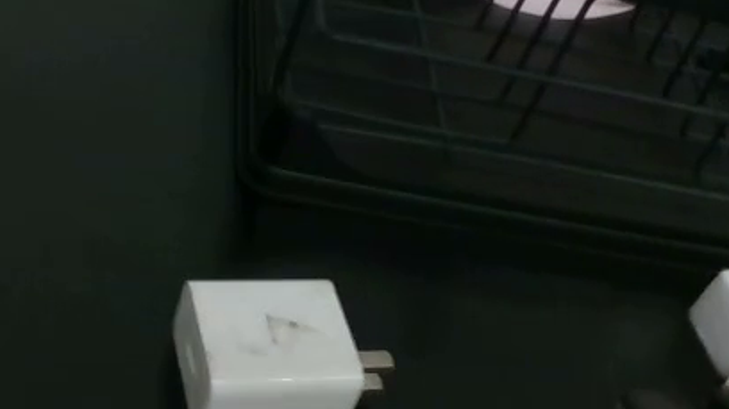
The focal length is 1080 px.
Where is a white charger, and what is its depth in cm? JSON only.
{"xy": [268, 356], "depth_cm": 34.9}
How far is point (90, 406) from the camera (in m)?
0.35
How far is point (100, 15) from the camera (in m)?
0.53
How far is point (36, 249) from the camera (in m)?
0.40
